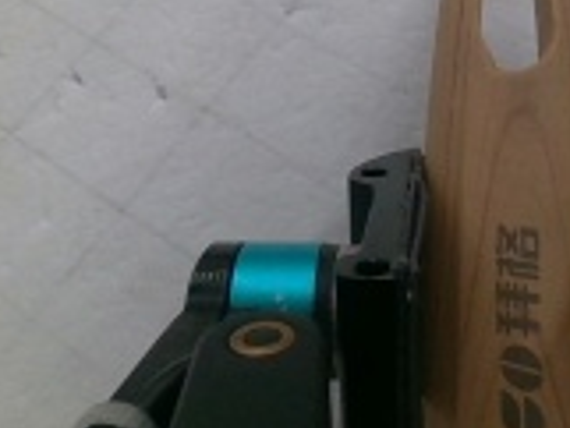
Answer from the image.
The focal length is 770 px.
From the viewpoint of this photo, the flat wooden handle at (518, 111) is 3.1 inches away.
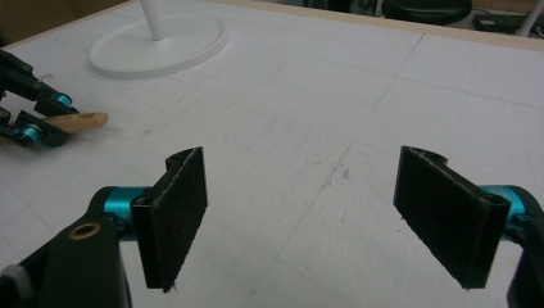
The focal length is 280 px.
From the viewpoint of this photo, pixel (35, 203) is 9.0 inches away.
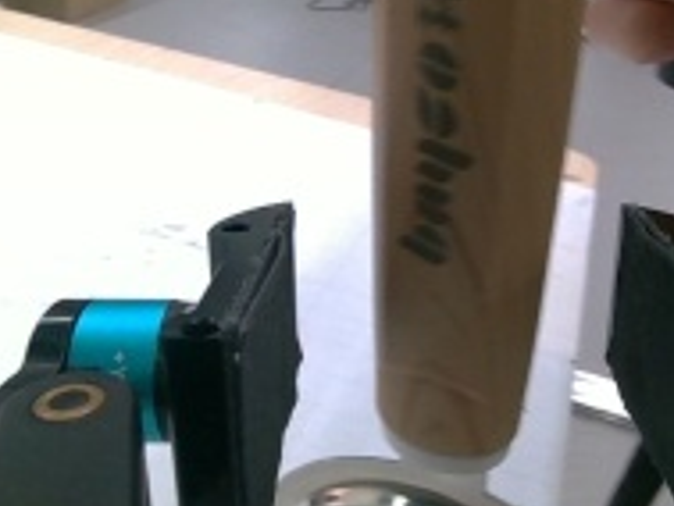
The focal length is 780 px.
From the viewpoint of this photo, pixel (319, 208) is 17.4 inches away.
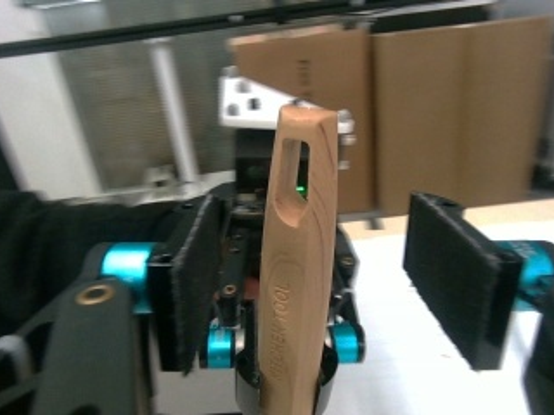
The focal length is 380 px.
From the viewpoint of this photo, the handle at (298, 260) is 3.3 inches away.
